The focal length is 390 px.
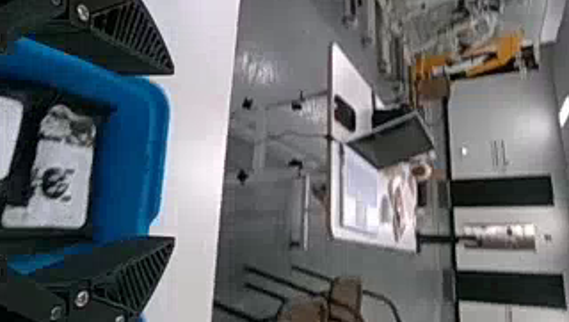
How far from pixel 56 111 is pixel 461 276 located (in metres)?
7.939

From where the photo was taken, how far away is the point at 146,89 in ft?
1.149

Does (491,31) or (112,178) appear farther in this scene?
(491,31)

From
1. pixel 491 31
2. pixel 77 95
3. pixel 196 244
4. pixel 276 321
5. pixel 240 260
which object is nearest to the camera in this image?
pixel 77 95

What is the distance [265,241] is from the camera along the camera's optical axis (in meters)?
2.053

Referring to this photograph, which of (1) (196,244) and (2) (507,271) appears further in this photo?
(2) (507,271)

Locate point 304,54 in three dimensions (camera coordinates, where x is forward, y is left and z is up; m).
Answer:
(2.665, -0.145, 0.743)

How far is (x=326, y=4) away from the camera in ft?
10.150

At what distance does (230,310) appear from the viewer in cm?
132.4

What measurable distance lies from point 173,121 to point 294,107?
2.847ft

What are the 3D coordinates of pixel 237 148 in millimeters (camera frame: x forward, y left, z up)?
(1823, 217, 59)

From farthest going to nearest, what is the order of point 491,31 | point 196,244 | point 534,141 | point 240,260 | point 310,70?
point 534,141
point 491,31
point 310,70
point 240,260
point 196,244

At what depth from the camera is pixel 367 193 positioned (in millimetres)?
1295

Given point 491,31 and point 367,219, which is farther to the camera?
point 491,31

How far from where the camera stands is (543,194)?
6.597 m

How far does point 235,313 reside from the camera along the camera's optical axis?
1307mm

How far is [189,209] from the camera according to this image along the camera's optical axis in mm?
492

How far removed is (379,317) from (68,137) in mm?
3976

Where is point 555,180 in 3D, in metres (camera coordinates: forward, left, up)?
(6.507, -4.771, -0.346)

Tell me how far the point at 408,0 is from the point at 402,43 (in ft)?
1.877

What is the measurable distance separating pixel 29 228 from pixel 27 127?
3.03 inches

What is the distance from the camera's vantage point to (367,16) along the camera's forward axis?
13.141 feet

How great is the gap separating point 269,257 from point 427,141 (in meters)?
1.147
